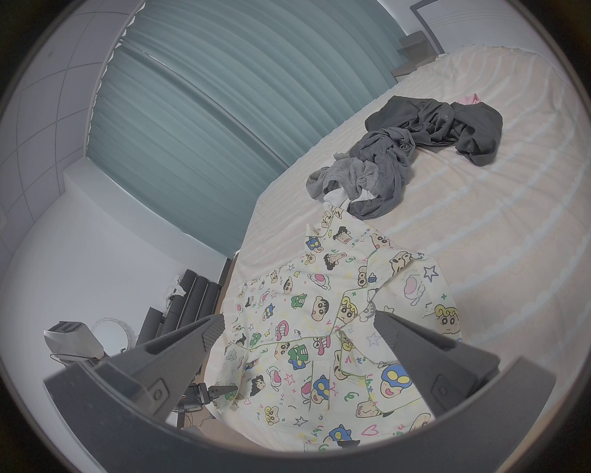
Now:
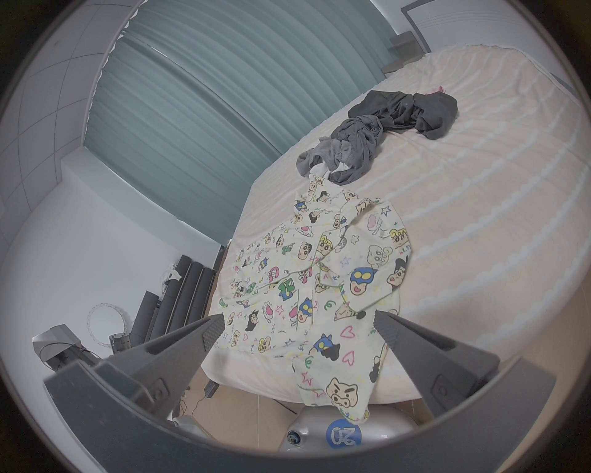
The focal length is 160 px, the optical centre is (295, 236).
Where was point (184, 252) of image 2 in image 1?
[189, 266]
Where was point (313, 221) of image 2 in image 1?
[330, 267]
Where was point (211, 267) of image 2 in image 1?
[217, 281]
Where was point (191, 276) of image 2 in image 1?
[196, 291]
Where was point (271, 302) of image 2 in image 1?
[280, 368]
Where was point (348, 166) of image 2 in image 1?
[374, 195]
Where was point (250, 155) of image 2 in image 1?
[255, 167]
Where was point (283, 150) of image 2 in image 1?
[290, 162]
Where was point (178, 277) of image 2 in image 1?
[183, 293]
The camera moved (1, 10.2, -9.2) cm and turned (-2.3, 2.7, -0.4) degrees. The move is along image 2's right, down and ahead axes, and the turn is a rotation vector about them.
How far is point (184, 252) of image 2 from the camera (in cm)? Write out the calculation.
Match in image 1: (189, 266)
Lens distortion: too large to triangulate
Depth ~ 192.5 cm
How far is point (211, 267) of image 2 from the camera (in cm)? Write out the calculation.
Match in image 1: (217, 281)
Lens distortion: too large to triangulate
Depth ~ 219.0 cm
